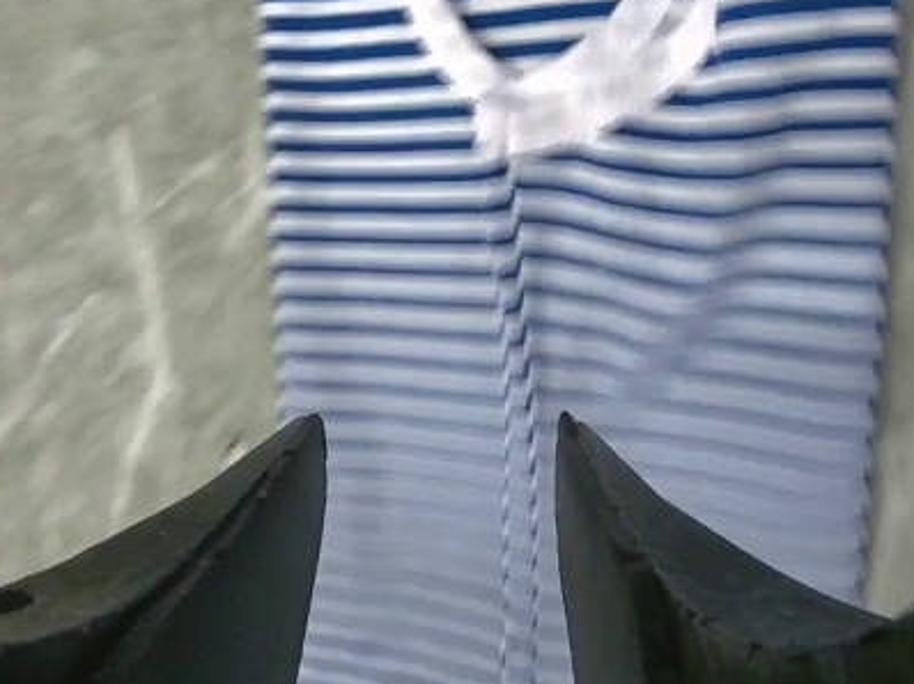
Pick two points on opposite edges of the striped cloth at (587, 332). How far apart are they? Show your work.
Real span ≈ 18.9 cm
Edges: (279, 332), (880, 332)
Span in pixels = 880 - 279 = 601 px
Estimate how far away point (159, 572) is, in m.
0.084
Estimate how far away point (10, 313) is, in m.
0.375
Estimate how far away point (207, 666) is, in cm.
8.4
